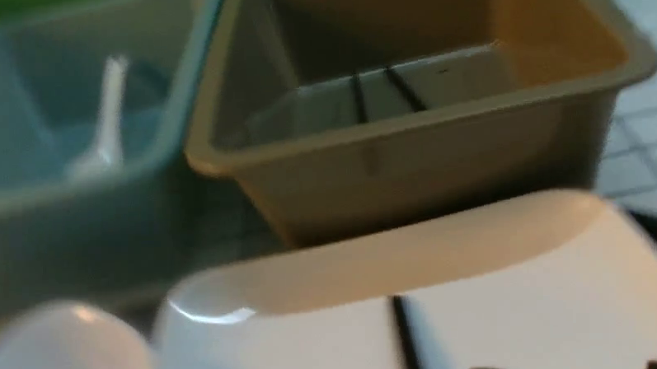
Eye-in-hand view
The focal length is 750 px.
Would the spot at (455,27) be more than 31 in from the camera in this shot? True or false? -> false
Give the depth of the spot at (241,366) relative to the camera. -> 14.5 in
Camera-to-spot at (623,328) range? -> 12.3 in
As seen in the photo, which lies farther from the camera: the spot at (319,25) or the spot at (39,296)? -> the spot at (319,25)
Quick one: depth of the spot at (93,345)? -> 15.7 in
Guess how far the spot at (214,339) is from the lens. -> 14.8 in
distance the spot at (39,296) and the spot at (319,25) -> 11.8 in
